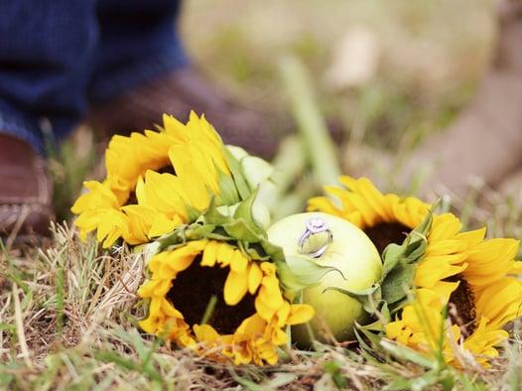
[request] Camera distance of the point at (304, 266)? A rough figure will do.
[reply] 71 cm
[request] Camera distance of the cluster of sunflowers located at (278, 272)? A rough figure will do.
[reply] 70 cm
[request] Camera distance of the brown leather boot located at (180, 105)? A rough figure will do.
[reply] 131 cm
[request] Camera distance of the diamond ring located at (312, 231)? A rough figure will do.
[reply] 73 cm
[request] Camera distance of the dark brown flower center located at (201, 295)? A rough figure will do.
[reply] 71 cm
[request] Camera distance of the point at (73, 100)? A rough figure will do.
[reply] 112 cm
